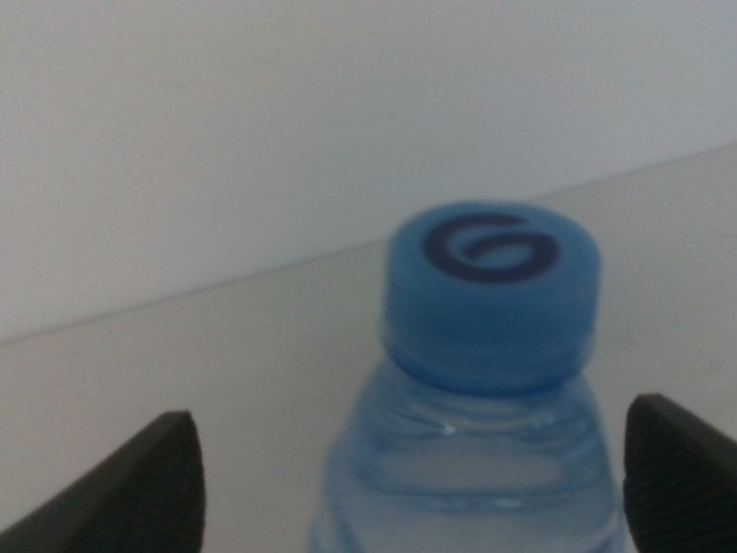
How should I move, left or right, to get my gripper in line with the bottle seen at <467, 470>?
right
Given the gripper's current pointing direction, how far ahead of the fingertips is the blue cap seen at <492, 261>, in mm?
278 mm
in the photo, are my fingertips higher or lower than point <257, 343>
lower
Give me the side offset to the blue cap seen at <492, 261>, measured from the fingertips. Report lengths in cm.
5.3 cm right
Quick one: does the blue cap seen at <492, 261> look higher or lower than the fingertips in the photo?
higher
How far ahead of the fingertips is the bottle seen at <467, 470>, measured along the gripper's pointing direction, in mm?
134 mm
